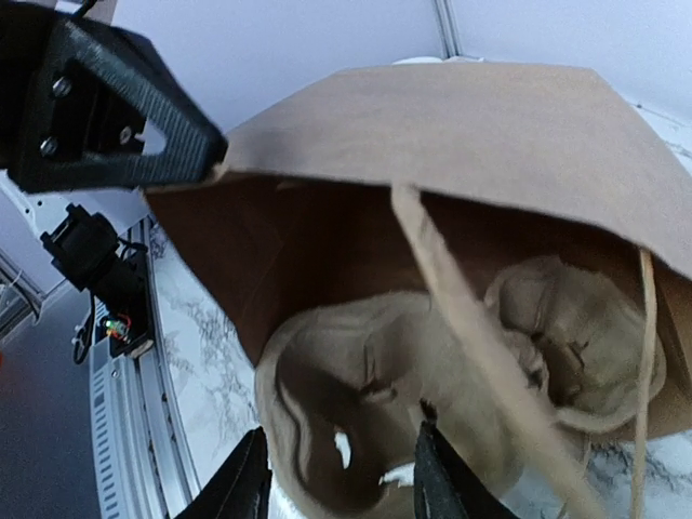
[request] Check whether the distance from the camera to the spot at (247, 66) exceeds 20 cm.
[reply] Yes.
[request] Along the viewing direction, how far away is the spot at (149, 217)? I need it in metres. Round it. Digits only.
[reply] 0.62
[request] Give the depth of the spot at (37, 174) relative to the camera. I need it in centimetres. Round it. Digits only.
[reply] 10
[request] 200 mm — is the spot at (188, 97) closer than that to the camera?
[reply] Yes.
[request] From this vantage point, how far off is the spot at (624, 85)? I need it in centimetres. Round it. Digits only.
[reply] 42
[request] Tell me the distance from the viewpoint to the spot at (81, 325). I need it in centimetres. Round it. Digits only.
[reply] 47
